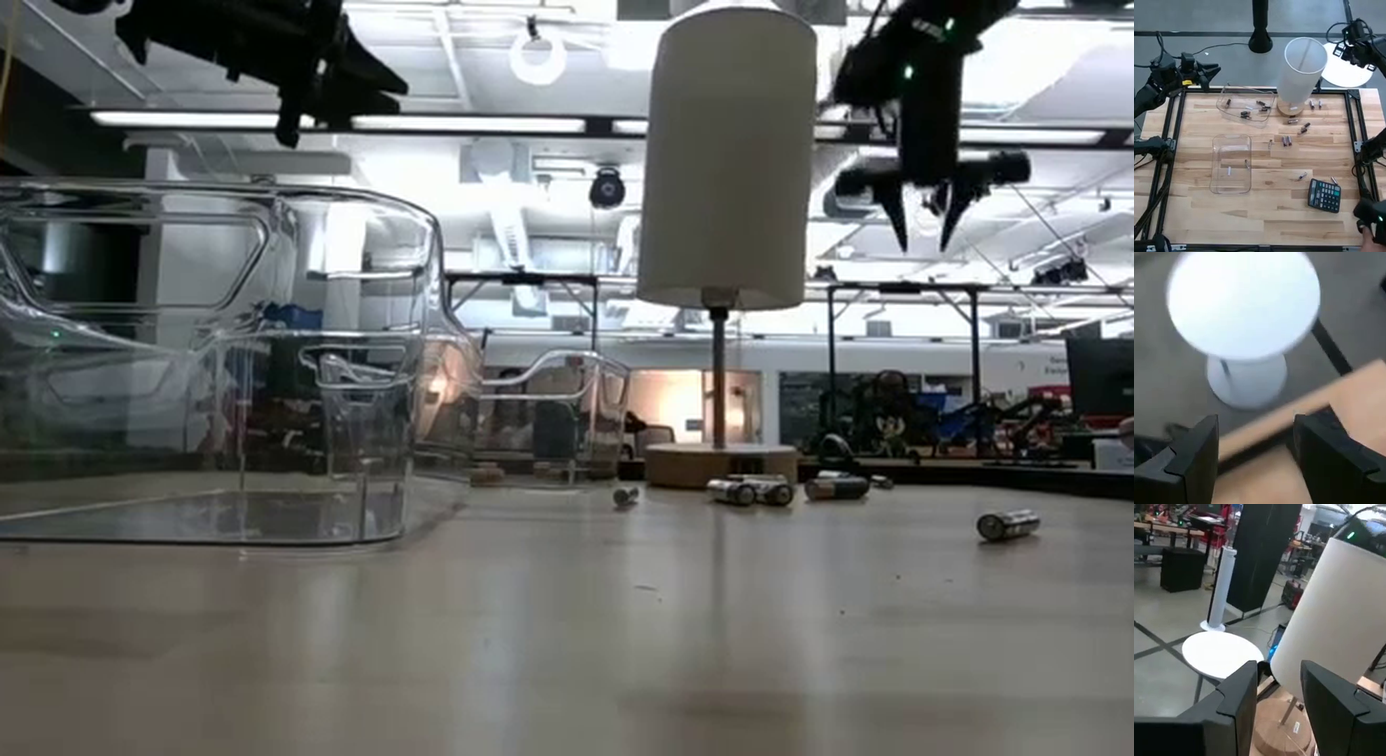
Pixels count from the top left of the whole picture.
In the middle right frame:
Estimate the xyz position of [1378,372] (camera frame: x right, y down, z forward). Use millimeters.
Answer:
(179, -9, 400)

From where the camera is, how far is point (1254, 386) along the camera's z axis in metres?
1.151

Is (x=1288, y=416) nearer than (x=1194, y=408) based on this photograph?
Yes

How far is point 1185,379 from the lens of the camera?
1253mm

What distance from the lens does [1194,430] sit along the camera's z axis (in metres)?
0.085

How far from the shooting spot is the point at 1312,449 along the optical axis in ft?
0.285

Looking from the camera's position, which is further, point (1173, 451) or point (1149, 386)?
point (1149, 386)

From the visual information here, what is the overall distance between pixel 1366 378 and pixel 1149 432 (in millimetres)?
1076

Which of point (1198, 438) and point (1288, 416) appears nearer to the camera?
point (1198, 438)

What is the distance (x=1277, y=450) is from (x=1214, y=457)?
0.278 metres

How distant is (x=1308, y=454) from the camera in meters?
0.090

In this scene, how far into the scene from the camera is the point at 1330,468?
7.5cm

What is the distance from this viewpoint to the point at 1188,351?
1302mm

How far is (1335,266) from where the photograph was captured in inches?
59.02

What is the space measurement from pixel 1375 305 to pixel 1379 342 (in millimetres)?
221

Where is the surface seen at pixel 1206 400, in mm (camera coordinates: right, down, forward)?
(-270, 114, 1228)

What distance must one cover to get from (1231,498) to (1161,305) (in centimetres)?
130.9
